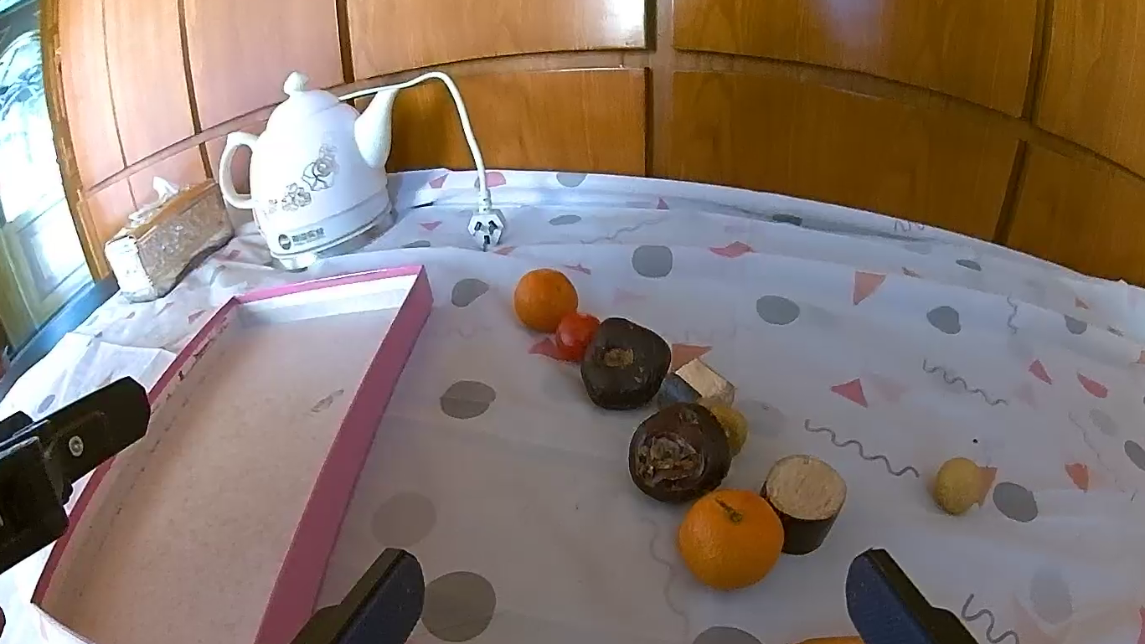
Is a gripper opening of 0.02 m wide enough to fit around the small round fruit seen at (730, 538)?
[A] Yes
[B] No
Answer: B
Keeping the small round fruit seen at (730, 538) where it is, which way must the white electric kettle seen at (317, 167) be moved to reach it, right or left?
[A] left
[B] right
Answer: B
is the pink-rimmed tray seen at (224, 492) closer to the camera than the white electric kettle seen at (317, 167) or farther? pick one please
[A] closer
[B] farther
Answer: A
